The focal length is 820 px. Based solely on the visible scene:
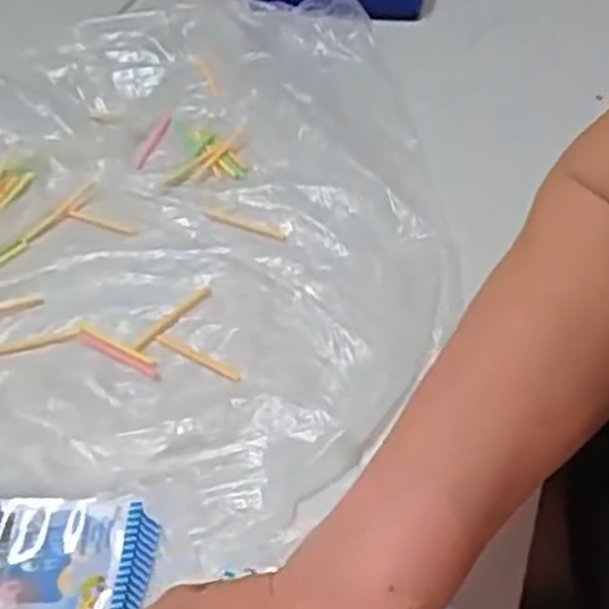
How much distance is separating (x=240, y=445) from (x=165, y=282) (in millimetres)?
146

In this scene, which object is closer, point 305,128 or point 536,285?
point 536,285

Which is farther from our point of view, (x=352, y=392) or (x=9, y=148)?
(x=9, y=148)

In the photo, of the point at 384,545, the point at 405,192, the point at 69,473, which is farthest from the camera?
the point at 405,192

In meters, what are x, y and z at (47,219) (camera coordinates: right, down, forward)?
(-0.173, -0.056, 0.597)

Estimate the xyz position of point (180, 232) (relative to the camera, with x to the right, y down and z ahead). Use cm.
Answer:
(-8.1, -4.7, 57.2)

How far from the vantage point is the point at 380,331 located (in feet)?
1.622

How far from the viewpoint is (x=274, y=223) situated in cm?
56.7

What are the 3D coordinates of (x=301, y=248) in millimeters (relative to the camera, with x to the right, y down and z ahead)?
(0, -36, 553)

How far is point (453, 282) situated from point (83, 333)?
0.231 meters

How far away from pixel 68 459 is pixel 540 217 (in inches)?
10.91

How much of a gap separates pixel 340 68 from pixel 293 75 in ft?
0.125

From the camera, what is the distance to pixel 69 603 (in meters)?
0.406

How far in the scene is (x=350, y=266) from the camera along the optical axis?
53.3 cm

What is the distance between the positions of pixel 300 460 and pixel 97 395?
0.128 metres

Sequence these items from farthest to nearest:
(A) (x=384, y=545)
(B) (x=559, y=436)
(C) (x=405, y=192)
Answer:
(C) (x=405, y=192)
(B) (x=559, y=436)
(A) (x=384, y=545)

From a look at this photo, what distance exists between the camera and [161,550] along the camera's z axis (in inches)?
16.55

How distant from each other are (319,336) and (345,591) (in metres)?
0.242

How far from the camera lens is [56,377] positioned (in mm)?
489

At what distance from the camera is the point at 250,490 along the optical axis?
16.75 inches

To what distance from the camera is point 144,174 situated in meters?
0.617

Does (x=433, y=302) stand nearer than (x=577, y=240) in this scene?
No

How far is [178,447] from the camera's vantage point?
1.486ft
